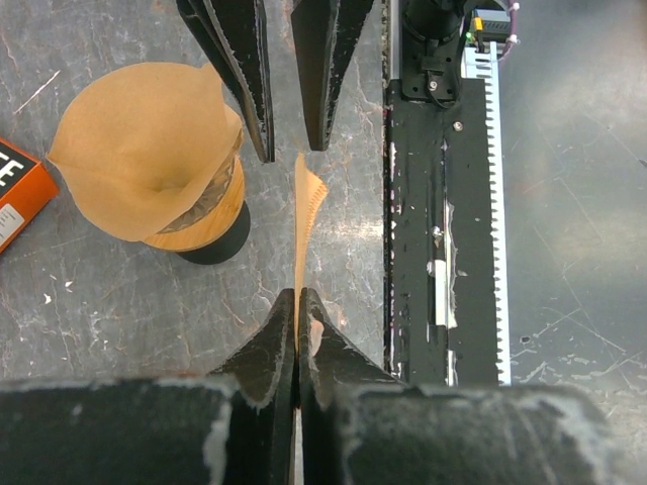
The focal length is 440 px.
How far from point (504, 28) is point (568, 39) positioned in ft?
0.275

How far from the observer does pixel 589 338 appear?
48.1 cm

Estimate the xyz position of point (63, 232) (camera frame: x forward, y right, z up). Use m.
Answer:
(0.448, -0.276, 0.010)

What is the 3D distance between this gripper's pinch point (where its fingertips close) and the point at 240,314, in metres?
0.318

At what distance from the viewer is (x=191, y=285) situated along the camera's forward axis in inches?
17.80

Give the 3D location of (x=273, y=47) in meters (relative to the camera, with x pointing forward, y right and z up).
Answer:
(0.506, -0.059, 0.226)

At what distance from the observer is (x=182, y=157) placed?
1.013 ft

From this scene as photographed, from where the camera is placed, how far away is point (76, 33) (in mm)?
486

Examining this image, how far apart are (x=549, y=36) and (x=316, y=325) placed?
0.582 m

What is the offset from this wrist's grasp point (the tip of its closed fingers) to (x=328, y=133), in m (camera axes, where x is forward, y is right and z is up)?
(0.049, 0.011, 0.068)

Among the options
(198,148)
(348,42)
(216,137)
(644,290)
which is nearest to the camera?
(348,42)

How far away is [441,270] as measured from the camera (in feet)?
1.572

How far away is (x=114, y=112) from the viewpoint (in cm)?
26.5

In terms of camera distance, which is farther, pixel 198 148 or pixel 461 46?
pixel 461 46

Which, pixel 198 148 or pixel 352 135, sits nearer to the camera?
pixel 198 148

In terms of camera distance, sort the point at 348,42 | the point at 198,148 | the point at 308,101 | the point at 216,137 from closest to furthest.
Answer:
the point at 348,42 → the point at 308,101 → the point at 216,137 → the point at 198,148

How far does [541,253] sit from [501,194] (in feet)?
0.254

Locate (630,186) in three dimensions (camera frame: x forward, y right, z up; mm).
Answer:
(516, 353, 65)

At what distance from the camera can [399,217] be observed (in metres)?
0.486

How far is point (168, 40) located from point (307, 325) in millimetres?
496

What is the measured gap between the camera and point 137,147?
0.290 metres

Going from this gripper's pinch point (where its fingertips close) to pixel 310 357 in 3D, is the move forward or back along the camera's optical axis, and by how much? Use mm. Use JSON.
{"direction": "back", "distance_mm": 61}

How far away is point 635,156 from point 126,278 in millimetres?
591

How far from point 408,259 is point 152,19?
1.323ft

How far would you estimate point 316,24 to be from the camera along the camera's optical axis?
0.542ft

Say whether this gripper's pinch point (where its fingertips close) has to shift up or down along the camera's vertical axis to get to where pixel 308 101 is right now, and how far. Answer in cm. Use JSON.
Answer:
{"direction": "up", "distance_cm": 8.2}

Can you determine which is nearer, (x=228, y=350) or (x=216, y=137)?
(x=216, y=137)
